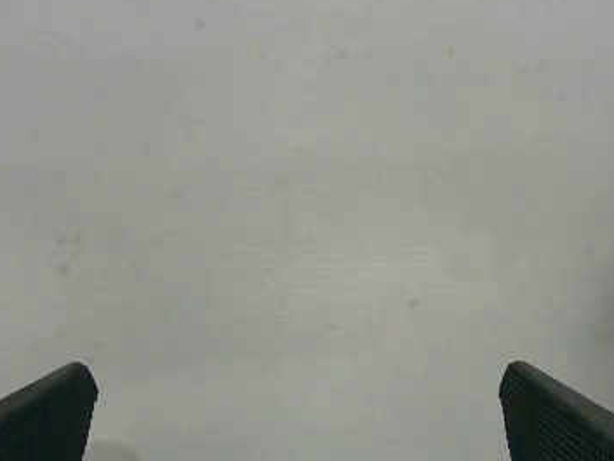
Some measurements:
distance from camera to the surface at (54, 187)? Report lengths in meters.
0.336 meters
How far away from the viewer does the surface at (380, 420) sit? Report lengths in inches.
13.0 inches
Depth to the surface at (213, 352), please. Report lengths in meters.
0.328 meters
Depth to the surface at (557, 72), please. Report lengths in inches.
14.8 inches
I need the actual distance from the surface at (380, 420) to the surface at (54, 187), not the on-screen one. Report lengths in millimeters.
196 millimeters
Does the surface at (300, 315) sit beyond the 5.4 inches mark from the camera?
yes
